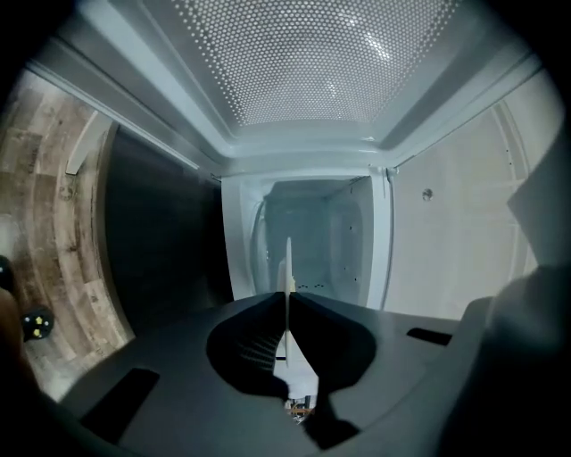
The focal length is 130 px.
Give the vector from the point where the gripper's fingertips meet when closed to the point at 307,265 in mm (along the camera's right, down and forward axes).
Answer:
(63, 62, 309)

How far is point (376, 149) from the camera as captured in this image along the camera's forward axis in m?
0.109

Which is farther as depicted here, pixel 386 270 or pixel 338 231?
pixel 338 231

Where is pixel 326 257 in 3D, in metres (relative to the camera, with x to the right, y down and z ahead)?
(0.128, 0.089, 0.407)

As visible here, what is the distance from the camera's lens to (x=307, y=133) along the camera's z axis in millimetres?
104

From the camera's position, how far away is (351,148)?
0.111 metres

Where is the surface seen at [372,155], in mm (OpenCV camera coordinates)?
(92, -78, 118)

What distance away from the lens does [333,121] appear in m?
0.092

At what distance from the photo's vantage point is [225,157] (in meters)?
0.114

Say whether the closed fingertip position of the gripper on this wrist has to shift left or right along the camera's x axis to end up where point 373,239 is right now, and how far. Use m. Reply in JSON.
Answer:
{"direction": "right", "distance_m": 0.113}

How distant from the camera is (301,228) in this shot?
1.337 ft

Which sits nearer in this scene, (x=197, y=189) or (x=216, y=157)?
(x=216, y=157)

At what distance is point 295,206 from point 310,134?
299 mm

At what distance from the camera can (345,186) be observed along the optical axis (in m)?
0.237

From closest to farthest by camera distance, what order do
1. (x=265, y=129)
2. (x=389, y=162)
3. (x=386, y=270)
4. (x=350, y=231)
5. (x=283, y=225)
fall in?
(x=265, y=129) → (x=389, y=162) → (x=386, y=270) → (x=350, y=231) → (x=283, y=225)

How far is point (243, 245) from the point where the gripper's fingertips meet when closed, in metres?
0.094

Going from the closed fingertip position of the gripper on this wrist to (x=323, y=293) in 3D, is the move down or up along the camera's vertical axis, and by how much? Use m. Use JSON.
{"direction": "down", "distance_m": 0.131}

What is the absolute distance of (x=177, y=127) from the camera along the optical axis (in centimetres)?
6.4

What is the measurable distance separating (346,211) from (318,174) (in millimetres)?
155

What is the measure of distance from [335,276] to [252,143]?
1.236 feet

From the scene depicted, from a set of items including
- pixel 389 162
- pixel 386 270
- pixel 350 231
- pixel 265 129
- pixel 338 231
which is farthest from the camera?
pixel 338 231

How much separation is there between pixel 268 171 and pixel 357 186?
14.0cm

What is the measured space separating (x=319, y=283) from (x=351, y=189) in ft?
1.010

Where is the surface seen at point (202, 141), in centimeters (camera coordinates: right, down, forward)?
(-6.5, -6.9, 8.7)

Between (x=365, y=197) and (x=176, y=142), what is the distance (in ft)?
0.739

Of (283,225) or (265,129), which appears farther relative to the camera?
(283,225)

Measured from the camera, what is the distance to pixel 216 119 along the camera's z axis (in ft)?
0.258
